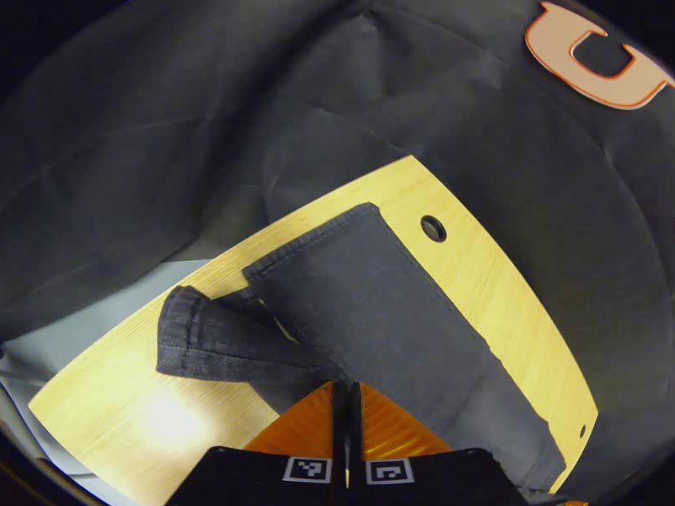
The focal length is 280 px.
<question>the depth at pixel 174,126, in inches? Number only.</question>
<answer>15.4</answer>
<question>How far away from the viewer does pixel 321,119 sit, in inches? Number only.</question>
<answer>23.7</answer>
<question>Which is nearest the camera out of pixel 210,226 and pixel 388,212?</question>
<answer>pixel 388,212</answer>
